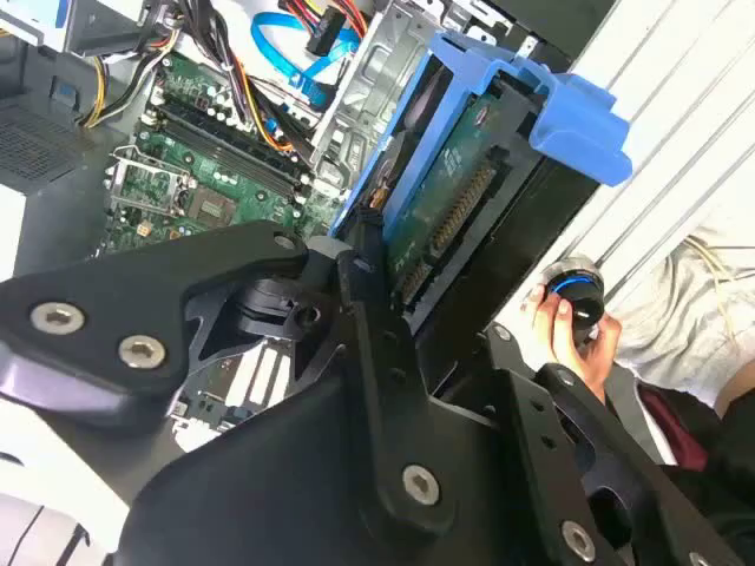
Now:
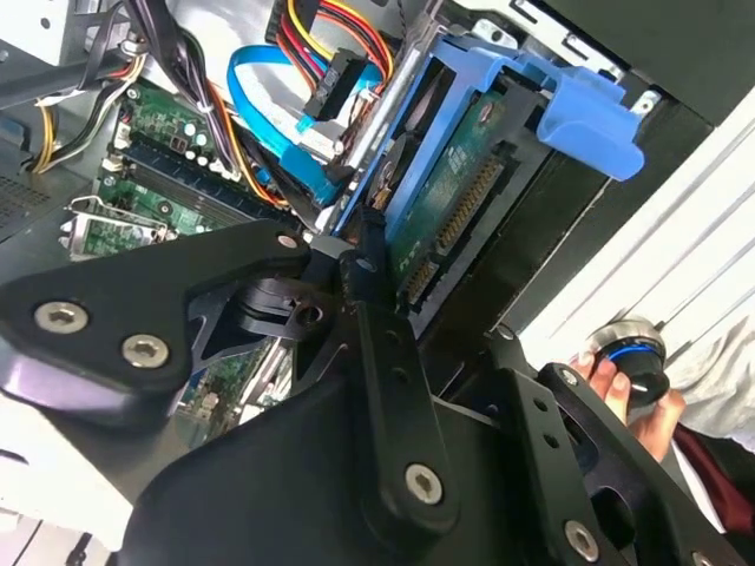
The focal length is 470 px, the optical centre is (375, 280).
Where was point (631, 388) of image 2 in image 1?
[575, 313]
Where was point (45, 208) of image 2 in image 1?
[94, 153]
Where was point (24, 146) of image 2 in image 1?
[75, 108]
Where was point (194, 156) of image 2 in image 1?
[214, 113]
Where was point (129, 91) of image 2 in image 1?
[163, 60]
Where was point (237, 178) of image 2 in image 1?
[249, 129]
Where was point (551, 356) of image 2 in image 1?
hidden
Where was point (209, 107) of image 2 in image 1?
[230, 67]
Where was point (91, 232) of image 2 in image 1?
[127, 180]
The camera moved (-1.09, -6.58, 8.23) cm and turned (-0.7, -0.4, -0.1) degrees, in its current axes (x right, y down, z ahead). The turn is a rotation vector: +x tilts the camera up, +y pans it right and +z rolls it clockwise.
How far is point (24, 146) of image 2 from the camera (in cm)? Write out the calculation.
Match in image 1: (75, 108)
Lens distortion: small
Without the rotation = (75, 108) rotated by (0.7, 0.4, 0.1) degrees = (79, 102)
Disparity in x = 79 - 24 = 55 px
Pixels from centre = 79 - 375 = -296 px
Depth = (focal length * move right - pixels from centre * move ahead) / disparity = (470 * (-1.09) - (-296) * 8.23) / 55 = (-512.3 - (-2436.08)) / 55 = 1923.78 / 55 = 35.0 cm
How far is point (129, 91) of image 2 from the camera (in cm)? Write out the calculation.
Match in image 1: (163, 60)
Lens distortion: small
Without the rotation = (163, 60) rotated by (0.7, 0.4, 0.1) degrees = (166, 53)
Disparity in y = 53 - 91 = -38 px
Pixels from centre = 53 - 280 = -227 px
Depth = (focal length * move down - pixels from centre * move ahead) / disparity = (470 * (-6.58) - (-227) * 8.23) / (-38) = (-3092.6 - (-1868.21)) / (-38) = -1224.39 / (-38) = 32.2 cm
